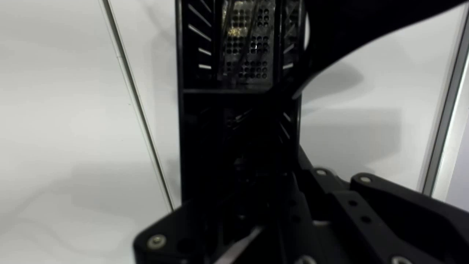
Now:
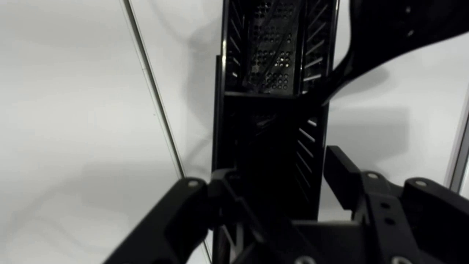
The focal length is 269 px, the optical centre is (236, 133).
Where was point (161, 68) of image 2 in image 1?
[137, 56]
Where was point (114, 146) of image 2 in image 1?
[86, 136]
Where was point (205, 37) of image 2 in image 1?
hidden
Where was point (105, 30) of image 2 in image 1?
[80, 14]
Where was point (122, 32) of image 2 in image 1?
[97, 17]
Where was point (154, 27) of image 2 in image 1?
[131, 14]
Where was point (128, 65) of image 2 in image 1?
[103, 52]
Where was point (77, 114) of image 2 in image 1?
[48, 101]
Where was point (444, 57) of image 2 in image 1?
[421, 57]
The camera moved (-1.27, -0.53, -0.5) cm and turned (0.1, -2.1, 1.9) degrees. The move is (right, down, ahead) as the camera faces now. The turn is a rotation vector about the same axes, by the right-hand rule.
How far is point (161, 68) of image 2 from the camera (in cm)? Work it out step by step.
Same point in image 1: (137, 56)
Lens distortion: small
With the camera's turn undone = (137, 56) rotated by (-0.1, 2.1, -1.9) degrees = (146, 61)
Disparity in x = 146 − 161 = -15 px
Pixels from centre = 146 − 236 = -90 px
Depth = (focal length × move right − pixels from centre × move ahead) / disparity = (269 × (-1.27) − (-90) × (-0.5)) / (-15) = (-341.63 − 45) / (-15) = -386.63 / (-15) = 25.8 cm
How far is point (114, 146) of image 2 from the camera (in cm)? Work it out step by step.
Same point in image 1: (86, 136)
Lens distortion: small
With the camera's turn undone = (86, 136) rotated by (-0.1, 2.1, -1.9) degrees = (99, 141)
Disparity in x = 99 − 114 = -15 px
Pixels from centre = 99 − 236 = -137 px
Depth = (focal length × move right − pixels from centre × move ahead) / disparity = (269 × (-1.27) − (-137) × (-0.5)) / (-15) = (-341.63 − 68.5) / (-15) = -410.13 / (-15) = 27.3 cm
